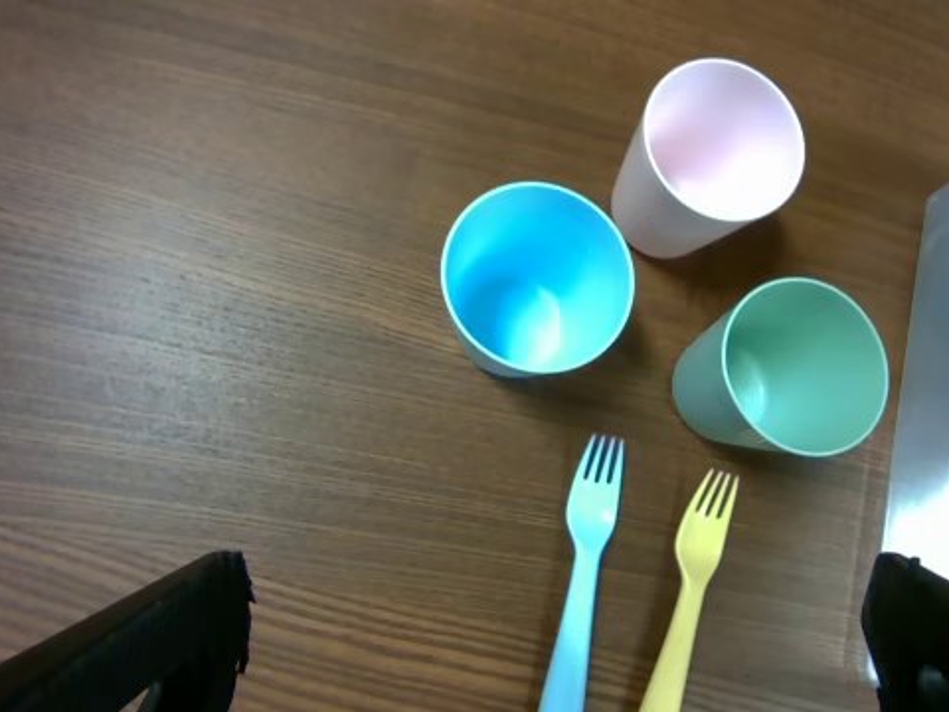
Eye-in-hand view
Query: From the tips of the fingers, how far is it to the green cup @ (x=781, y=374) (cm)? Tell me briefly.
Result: Straight-line range from the fingertips to the green cup @ (x=781, y=374): 27.1cm.
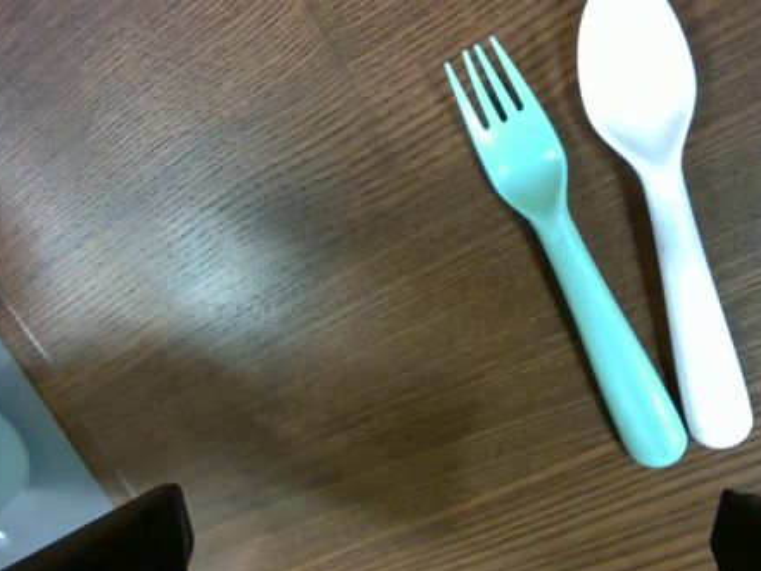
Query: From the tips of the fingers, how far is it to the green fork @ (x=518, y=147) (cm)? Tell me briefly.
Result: Straight-line range from the fingertips to the green fork @ (x=518, y=147): 12.2cm.
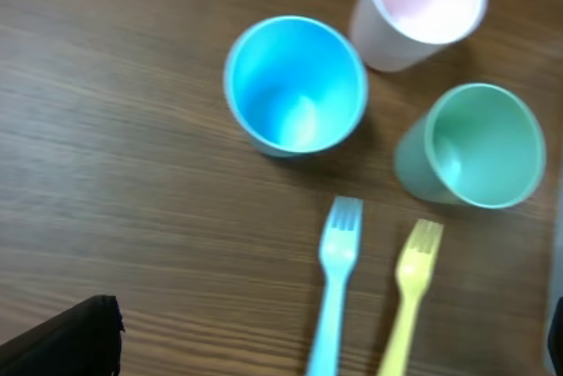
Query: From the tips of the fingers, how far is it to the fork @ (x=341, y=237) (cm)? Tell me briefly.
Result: Straight-line range from the fingertips to the fork @ (x=341, y=237): 22.5cm.
